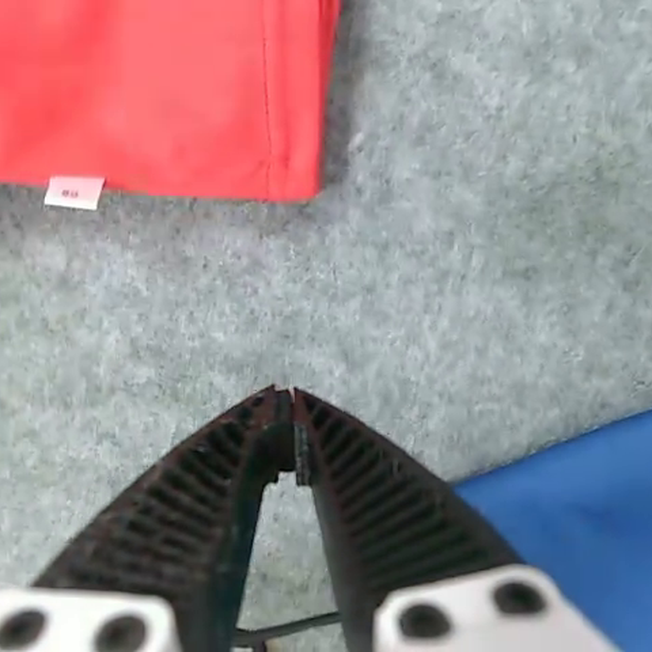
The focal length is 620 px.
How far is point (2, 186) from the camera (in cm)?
22.2
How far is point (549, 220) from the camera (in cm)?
23.5
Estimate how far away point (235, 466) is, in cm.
10.9
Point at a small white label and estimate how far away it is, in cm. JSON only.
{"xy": [76, 194], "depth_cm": 19.3}
